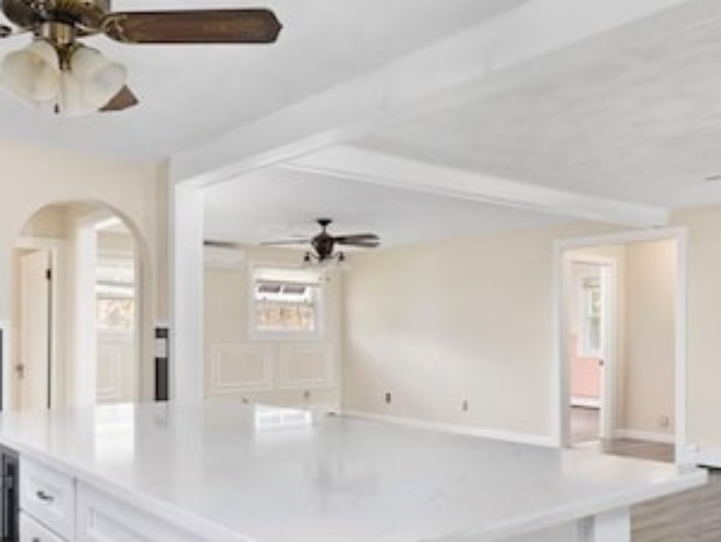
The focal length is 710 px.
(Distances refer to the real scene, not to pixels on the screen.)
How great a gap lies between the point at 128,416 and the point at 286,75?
1646 mm

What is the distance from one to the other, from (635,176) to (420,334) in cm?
407

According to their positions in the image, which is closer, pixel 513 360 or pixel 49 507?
pixel 49 507

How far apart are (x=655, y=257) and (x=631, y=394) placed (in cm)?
159

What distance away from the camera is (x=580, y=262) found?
8242mm

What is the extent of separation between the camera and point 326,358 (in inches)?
385

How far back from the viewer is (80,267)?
582 cm

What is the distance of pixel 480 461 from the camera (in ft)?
5.47

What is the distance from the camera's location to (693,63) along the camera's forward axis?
3.23 meters

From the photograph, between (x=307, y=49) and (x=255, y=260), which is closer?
(x=307, y=49)

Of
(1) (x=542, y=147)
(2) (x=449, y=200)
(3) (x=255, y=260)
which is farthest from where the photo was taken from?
(3) (x=255, y=260)

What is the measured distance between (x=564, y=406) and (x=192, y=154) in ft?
15.8

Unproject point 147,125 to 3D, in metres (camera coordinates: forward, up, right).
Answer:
(3.91, 0.78, -1.17)

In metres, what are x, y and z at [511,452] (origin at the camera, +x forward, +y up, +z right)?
(1.81, -0.47, 0.38)

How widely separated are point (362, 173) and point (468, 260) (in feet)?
13.4

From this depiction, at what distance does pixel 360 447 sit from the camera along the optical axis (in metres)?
1.88

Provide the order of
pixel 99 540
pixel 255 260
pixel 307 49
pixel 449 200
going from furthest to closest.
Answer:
pixel 255 260, pixel 449 200, pixel 307 49, pixel 99 540

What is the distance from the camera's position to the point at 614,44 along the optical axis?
2.50 metres

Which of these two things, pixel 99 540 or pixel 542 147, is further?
pixel 542 147

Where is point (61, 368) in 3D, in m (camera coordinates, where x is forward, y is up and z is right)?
(5.81, -0.82, -2.53)

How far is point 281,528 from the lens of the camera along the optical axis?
109cm

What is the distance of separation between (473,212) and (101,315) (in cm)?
407

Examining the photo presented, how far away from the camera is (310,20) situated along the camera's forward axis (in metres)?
2.69
